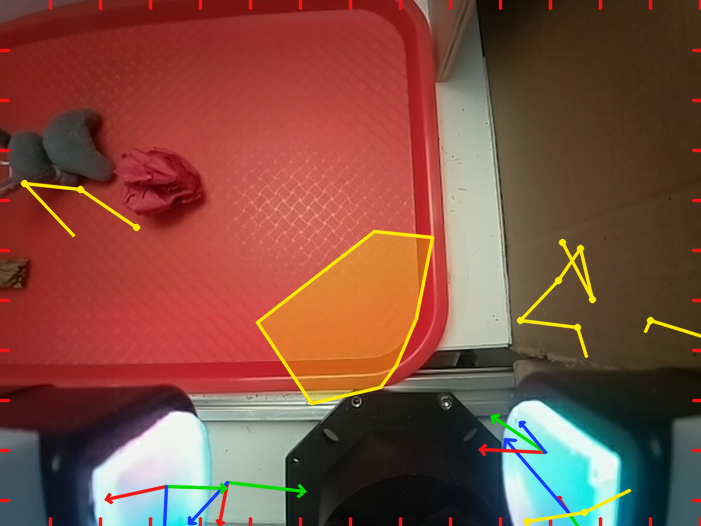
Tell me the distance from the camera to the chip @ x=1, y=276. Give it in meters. Looks like 0.293 meters.
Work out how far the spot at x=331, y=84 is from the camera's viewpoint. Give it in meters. Estimated at 0.306 meters.
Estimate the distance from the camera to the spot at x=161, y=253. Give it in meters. Its depth is about 0.297 meters.
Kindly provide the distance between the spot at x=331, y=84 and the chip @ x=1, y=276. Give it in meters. It comes to 0.302 meters.
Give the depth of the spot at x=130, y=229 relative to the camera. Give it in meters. Roughly 0.299 meters.
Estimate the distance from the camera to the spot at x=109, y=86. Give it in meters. Roughly 0.306 meters from the viewpoint.
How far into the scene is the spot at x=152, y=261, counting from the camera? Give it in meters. Approximately 0.297 meters.
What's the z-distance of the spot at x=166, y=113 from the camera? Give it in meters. Looks like 0.304 meters.
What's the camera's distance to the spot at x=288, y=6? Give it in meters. That's 0.307 meters.
